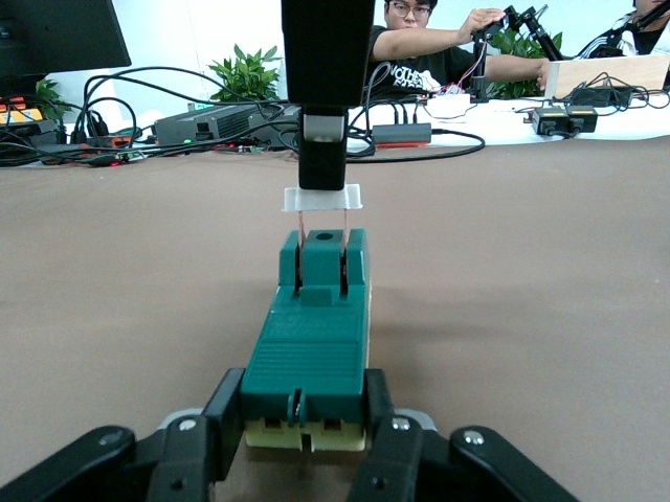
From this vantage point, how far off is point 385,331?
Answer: 212 millimeters
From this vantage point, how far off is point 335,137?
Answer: 185 millimeters
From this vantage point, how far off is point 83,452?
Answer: 102 millimeters
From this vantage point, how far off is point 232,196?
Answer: 447 millimeters
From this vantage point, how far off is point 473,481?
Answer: 100 millimeters
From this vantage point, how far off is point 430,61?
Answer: 1647 millimeters
